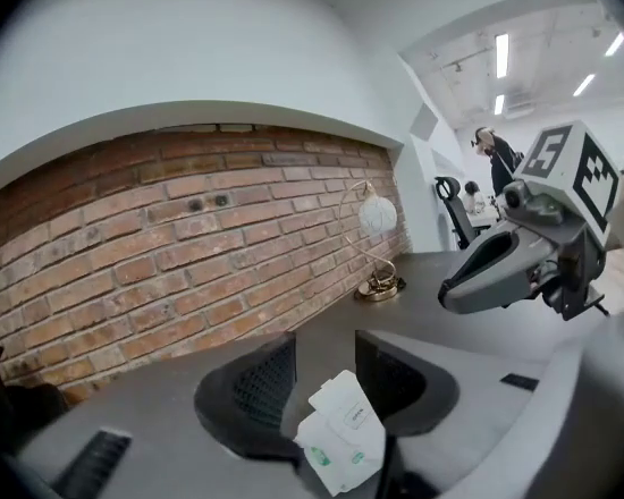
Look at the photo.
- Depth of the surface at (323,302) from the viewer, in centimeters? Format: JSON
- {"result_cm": 63.4}
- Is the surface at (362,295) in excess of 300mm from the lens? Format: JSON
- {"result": true}
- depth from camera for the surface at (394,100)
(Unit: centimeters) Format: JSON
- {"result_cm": 81.8}
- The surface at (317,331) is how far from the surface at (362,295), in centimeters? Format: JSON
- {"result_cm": 21.5}
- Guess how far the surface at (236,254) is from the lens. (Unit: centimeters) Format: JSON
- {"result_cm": 47.2}
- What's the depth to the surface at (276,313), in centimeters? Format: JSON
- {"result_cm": 52.6}
